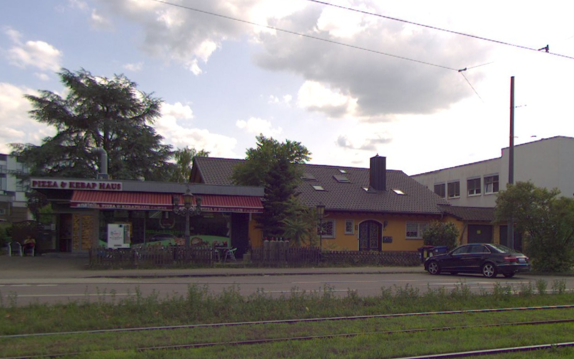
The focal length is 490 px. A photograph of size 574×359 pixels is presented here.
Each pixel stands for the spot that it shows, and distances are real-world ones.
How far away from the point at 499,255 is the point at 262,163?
46.6ft

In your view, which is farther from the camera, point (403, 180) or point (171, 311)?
point (403, 180)

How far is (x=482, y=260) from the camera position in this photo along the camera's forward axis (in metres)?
20.3

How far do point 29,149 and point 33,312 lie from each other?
48.0 meters

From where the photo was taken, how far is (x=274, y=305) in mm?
9283

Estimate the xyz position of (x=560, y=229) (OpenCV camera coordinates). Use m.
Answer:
(13.82, 2.41, 23.71)

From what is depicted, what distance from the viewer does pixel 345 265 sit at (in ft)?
77.3

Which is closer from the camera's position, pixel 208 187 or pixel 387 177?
pixel 208 187

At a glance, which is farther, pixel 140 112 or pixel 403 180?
pixel 140 112

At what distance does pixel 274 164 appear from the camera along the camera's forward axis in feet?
95.1

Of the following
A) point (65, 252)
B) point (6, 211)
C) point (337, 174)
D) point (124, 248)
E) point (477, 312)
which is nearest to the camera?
point (477, 312)

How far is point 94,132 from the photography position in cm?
5127

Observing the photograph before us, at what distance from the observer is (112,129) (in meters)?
51.7

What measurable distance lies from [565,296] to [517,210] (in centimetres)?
1435

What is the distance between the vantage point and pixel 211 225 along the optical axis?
116ft

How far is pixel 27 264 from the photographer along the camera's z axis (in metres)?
22.5

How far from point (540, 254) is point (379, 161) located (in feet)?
54.1

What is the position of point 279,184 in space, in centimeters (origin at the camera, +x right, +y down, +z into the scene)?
(-40, 31, 2852)

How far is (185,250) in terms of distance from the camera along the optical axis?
925 inches

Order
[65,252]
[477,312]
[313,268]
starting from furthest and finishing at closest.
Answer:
1. [65,252]
2. [313,268]
3. [477,312]

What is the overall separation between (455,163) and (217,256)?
3199 cm

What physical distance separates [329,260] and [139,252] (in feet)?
33.4

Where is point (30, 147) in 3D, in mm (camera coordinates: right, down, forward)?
(-25314, -2858, 51817)
